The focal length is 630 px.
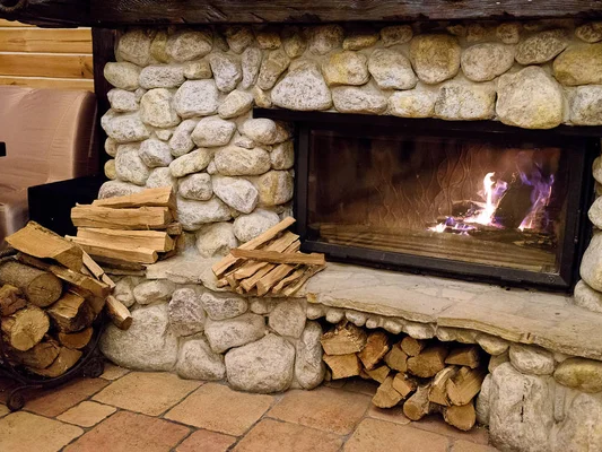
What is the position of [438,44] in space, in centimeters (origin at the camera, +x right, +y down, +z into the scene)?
(49, -64, 223)

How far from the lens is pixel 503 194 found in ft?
8.32

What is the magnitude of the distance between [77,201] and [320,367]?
1436mm

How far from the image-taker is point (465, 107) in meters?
2.25

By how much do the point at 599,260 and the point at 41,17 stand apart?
2.32 m

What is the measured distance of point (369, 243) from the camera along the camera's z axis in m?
2.71

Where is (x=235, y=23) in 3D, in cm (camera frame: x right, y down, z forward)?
(-25, -76, 238)

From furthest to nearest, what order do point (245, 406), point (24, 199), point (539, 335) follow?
1. point (24, 199)
2. point (245, 406)
3. point (539, 335)

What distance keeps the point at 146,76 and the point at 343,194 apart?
987mm

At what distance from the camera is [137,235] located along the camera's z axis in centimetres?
261

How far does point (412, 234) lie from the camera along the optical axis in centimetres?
272

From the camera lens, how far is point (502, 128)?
225 cm

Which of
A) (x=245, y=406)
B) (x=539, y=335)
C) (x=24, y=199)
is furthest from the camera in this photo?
(x=24, y=199)

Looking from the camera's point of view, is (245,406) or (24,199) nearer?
(245,406)

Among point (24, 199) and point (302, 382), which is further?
point (24, 199)

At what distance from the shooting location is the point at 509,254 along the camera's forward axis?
250cm

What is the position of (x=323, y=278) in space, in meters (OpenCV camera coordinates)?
(0.09, 0.21, 2.51)

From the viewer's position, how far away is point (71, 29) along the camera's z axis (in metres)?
4.11

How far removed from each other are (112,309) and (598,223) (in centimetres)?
186

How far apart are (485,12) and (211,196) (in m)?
1.31

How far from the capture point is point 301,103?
249 cm

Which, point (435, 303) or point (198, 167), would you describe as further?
point (198, 167)

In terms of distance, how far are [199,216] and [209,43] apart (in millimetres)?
715
